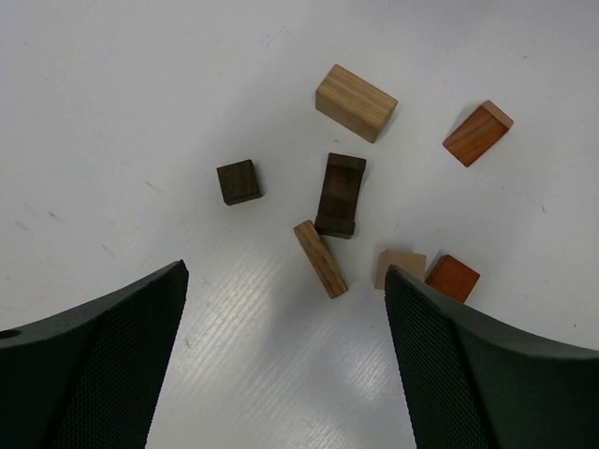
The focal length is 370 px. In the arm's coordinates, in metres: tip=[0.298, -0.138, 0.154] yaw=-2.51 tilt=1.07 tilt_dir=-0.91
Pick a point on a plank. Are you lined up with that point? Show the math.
Plank: at (319, 256)
Where the gripper would land if lowered vertically: (301, 282)
Gap right in the picture ≈ 0.015 m
Gap up in the picture ≈ 0.017 m
Picture right, in the arm's axes = (cos(yaw), sin(yaw)) = (cos(-2.51), sin(-2.51)) = (-0.807, -0.590)
Picture up, in the arm's axes = (-sin(yaw), cos(yaw)) = (0.590, -0.807)
Move = gap right * picture right + gap up * picture up = 0.015 * (-0.807, -0.590) + 0.017 * (0.590, -0.807) = (-0.002, -0.023) m
Target = tip + move = (0.298, -0.138) + (-0.002, -0.023) = (0.296, -0.161) m
Length of the move = sqrt((-0.002)^2 + (-0.023)^2) = 0.023 m
Lined up (within 0.02 m)? 0.023 >= 0.02, so no
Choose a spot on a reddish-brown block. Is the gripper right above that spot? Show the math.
Reddish-brown block: at (452, 278)
Where the gripper would land if lowered vertically: (301, 282)
Gap right in the picture ≈ 0.117 m
Gap up in the picture ≈ 0.004 m
Picture right, in the arm's axes = (cos(yaw), sin(yaw)) = (cos(-2.51), sin(-2.51)) = (-0.807, -0.590)
Picture up, in the arm's axes = (-sin(yaw), cos(yaw)) = (0.590, -0.807)
Move = gap right * picture right + gap up * picture up = 0.117 * (-0.807, -0.590) + 0.004 * (0.590, -0.807) = (-0.092, -0.072) m
Target = tip + move = (0.298, -0.138) + (-0.092, -0.072) = (0.206, -0.210) m
Length of the move = sqrt((-0.092)^2 + (-0.072)^2) = 0.117 m
Lined up (within 0.02 m)? 0.117 >= 0.02, so no
